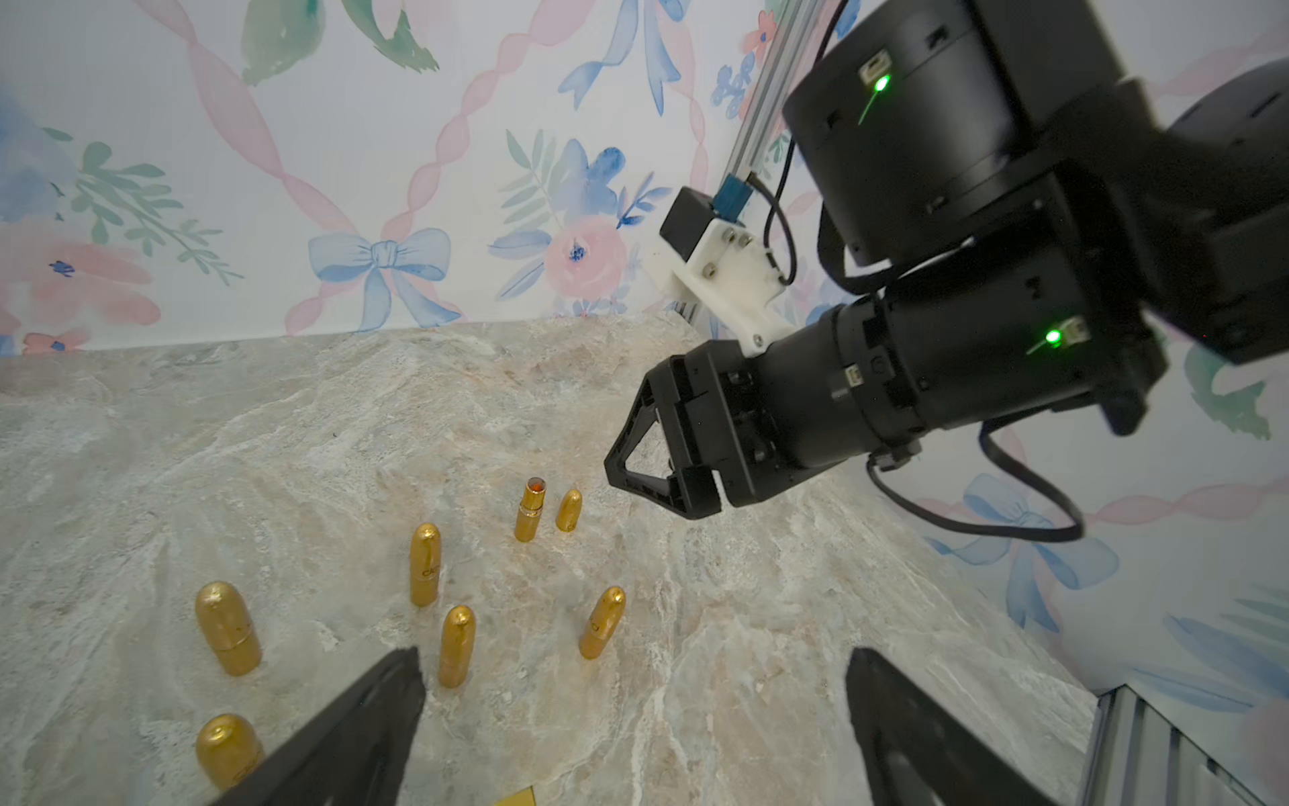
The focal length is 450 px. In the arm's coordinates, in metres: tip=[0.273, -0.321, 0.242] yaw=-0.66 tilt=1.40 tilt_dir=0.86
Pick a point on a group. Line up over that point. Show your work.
Group: at (458, 645)
Where the gripper would land: below the image
Gap right in the image ≈ -0.054 m
Gap up in the image ≈ 0.088 m
Image right, in the arm's axes = (cos(yaw), sin(yaw)) = (cos(-0.66), sin(-0.66)) = (0.790, -0.613)
Image up, in the arm's axes = (-sin(yaw), cos(yaw)) = (0.613, 0.790)
Move = gap right × image right + gap up × image up = -0.054 × (0.790, -0.613) + 0.088 × (0.613, 0.790) = (0.011, 0.103) m
Goal = tip + move = (0.273, -0.321) + (0.011, 0.103) = (0.284, -0.218) m
Distance to move = √(0.011² + 0.103²) = 0.104 m
Lined up to begin with (within 0.02 m)? 0.104 ≥ 0.02, so no
